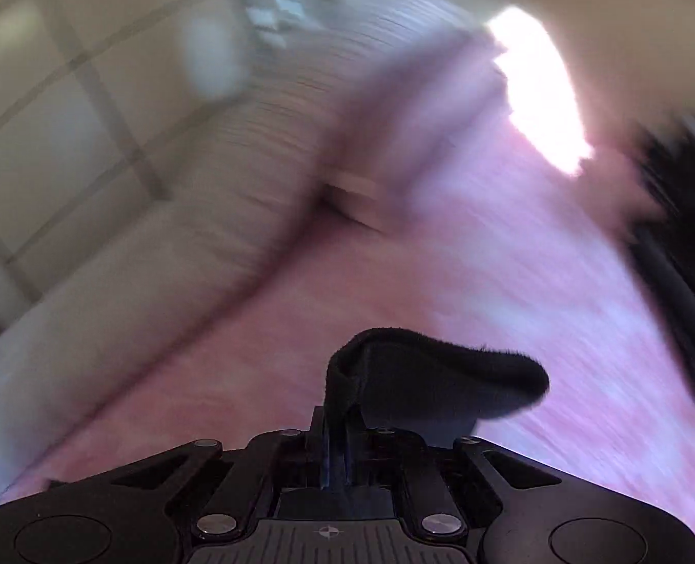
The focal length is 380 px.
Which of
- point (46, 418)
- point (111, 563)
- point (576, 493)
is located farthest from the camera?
point (46, 418)

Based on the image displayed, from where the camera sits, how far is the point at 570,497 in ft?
0.183

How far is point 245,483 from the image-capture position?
65 millimetres

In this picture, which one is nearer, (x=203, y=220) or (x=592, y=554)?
(x=592, y=554)

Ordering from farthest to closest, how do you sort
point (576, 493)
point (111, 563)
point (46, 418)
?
point (46, 418), point (576, 493), point (111, 563)

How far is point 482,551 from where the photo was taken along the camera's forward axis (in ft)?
0.151

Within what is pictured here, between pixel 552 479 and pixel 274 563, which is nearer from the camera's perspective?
pixel 274 563

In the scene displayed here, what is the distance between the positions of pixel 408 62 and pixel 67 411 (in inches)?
25.39

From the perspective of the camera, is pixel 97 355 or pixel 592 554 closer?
pixel 592 554

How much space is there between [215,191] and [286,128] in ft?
0.398

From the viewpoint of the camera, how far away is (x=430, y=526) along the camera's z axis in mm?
52

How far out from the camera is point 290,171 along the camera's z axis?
0.459m

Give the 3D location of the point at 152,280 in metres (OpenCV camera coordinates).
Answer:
(-0.227, -0.005, 0.413)

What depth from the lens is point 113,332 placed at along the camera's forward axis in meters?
0.408

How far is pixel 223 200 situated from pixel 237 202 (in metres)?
0.017

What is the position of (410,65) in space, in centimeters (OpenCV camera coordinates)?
(8.4, -28.1, 44.0)

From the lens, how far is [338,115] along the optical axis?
0.458m

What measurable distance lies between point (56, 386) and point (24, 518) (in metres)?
0.476

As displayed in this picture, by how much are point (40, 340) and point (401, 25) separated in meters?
0.641

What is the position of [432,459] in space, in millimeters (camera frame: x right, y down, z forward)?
(19, 39, 77)

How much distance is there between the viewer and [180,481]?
6.3 cm

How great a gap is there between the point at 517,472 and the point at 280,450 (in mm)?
55

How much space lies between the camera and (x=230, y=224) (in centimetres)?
44.2
